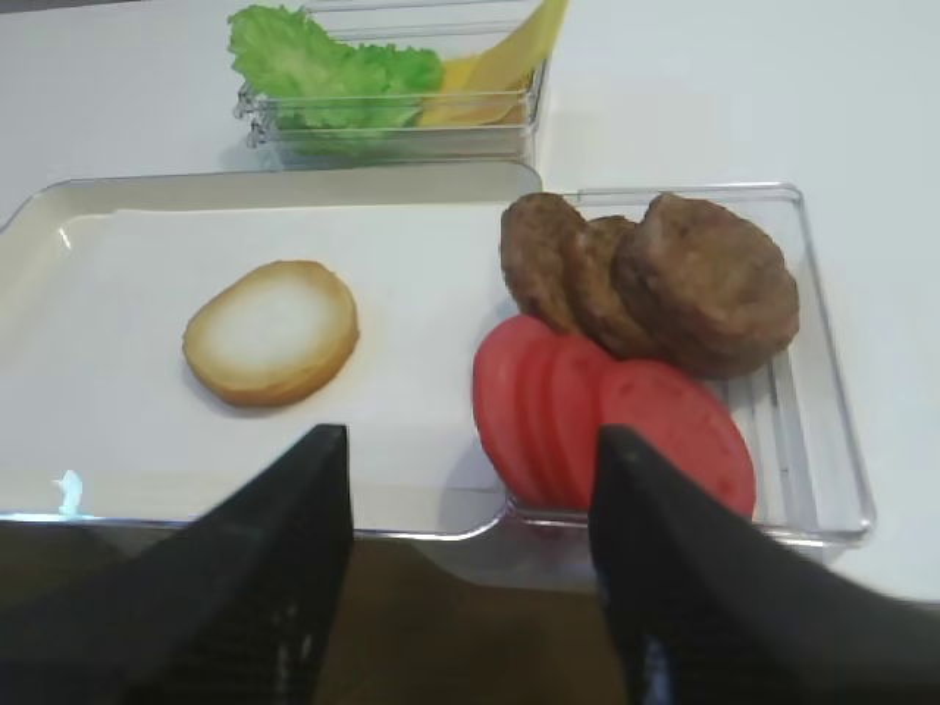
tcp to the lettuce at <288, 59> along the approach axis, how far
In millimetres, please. I'd say 423 millimetres.
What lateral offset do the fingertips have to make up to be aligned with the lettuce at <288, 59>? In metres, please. Just about 0.124 metres to the left.
